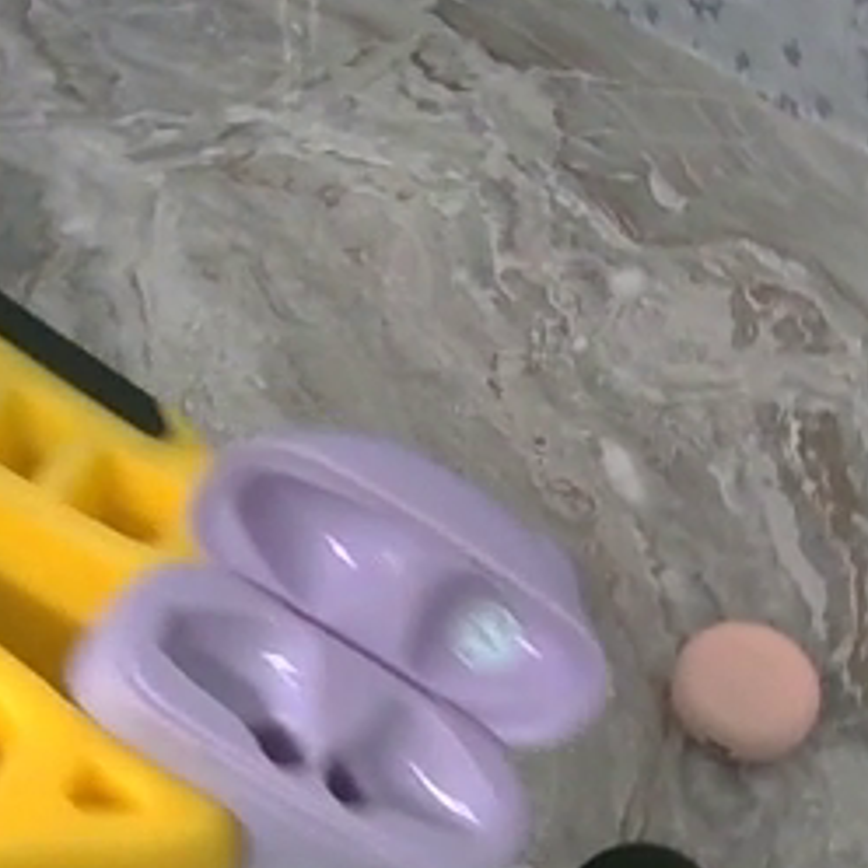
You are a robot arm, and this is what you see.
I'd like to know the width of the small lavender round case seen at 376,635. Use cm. 4.5
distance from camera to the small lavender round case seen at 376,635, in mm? 143
